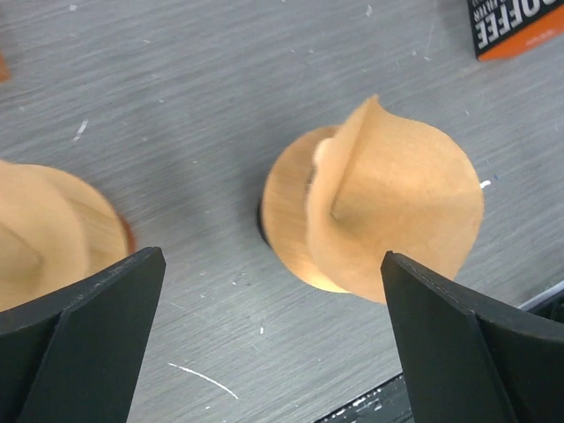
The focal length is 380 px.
Input: Would a move to the left bring the gripper in line with the orange box at column 514, row 24? Reply YES or NO.
Output: NO
Input: Please report the distance between the lens and the orange box at column 514, row 24. Measure in mm. Tell me briefly.
Output: 403 millimetres from the camera.
